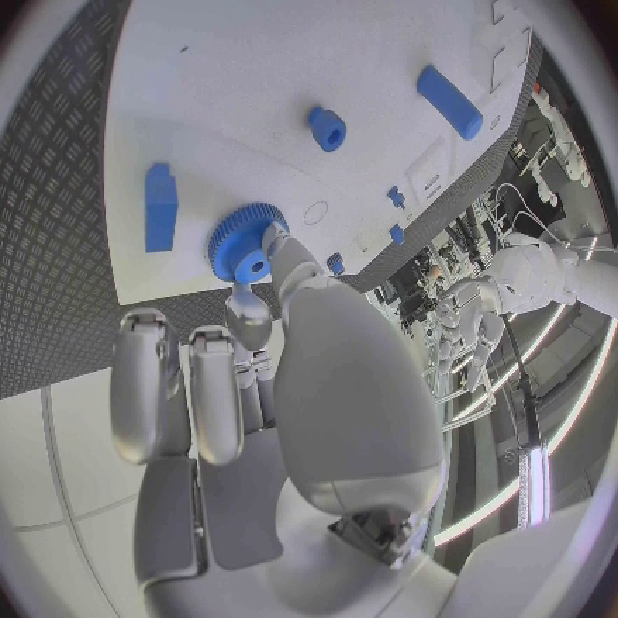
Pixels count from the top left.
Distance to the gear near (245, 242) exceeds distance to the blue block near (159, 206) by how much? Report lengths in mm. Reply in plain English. Depth-wise, the gear near (245, 242) exceeds the blue block near (159, 206) by 63mm.
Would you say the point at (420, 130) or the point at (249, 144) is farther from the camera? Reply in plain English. Of the point at (420, 130) and the point at (249, 144), the more distant from the viewpoint is the point at (420, 130).
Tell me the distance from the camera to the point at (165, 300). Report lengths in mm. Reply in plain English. The distance between the camera and the point at (165, 300) comes out to 135mm.
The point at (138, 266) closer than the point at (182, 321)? Yes
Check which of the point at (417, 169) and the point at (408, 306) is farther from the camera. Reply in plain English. In this photo, of the point at (417, 169) and the point at (408, 306), the more distant one is the point at (408, 306).
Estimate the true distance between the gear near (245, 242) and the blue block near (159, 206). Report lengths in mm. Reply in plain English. From the gear near (245, 242) to the blue block near (159, 206) it is 65mm.
